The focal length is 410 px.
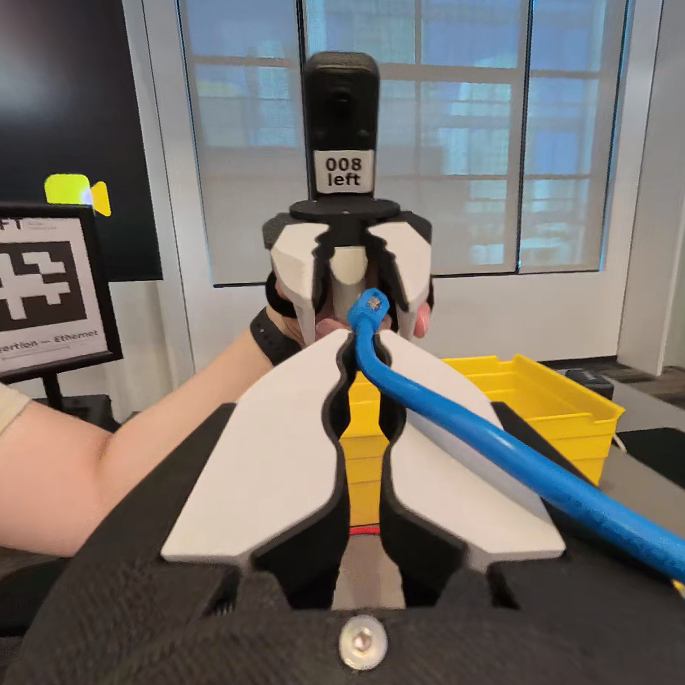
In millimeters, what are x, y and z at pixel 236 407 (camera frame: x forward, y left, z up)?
(96, 24, -16)

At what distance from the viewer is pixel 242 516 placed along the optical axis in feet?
0.23

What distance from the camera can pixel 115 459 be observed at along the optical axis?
1.133ft

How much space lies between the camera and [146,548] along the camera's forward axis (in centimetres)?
6.6

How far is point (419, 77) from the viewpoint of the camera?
2.79m

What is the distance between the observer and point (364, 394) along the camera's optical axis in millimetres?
552

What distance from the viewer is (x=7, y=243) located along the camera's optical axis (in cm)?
75.3

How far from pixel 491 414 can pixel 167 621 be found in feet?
0.23

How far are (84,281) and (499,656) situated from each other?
961 mm

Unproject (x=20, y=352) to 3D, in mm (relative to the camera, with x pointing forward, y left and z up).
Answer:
(787, 578, -22)

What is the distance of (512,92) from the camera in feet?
9.41

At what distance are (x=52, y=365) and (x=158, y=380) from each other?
199.8 centimetres

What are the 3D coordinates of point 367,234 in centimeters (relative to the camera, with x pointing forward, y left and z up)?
(23.2, -1.6, 5.9)

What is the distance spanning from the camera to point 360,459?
1.176 feet

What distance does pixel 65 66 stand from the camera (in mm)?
1243
